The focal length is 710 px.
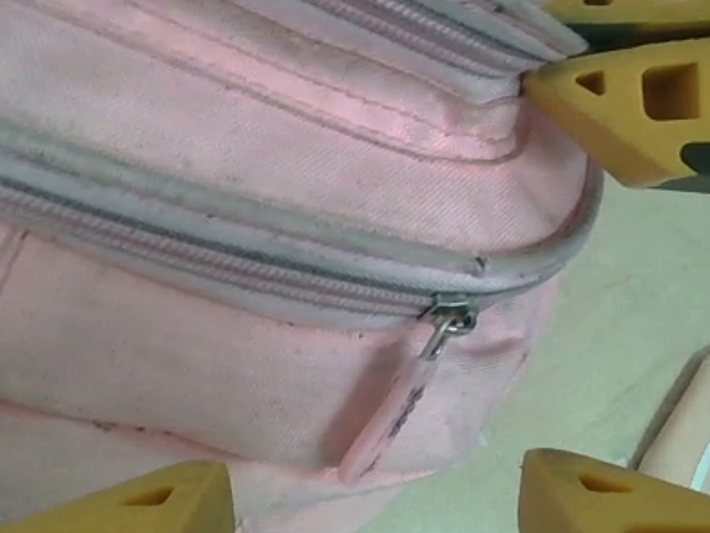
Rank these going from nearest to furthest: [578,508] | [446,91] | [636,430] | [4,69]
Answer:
[578,508] → [4,69] → [446,91] → [636,430]

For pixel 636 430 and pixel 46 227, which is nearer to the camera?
pixel 46 227

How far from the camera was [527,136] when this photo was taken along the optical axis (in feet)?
0.49

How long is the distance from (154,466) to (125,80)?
0.233 feet

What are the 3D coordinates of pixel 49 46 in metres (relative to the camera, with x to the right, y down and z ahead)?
(-0.051, -0.037, 0.116)

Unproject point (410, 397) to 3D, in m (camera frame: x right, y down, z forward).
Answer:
(0.011, 0.027, 0.148)

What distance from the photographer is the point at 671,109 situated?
5.33 inches

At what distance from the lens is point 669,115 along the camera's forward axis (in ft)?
0.45

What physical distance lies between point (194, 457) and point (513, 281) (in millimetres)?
71

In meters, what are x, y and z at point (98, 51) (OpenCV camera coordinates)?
(-0.044, -0.036, 0.118)

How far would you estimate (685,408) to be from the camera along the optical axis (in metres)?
0.34

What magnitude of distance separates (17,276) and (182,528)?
0.07m

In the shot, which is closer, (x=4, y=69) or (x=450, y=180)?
(x=4, y=69)

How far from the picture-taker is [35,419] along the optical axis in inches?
5.12

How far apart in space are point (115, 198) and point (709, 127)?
0.346ft

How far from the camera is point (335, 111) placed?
131 mm

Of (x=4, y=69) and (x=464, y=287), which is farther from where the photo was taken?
(x=464, y=287)

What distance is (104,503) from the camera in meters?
0.08

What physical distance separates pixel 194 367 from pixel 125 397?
0.54 inches

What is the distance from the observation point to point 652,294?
0.36 meters

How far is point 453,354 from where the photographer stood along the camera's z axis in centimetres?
15.3

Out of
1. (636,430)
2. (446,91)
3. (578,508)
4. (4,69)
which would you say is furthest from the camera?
(636,430)

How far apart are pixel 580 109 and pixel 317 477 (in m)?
0.09
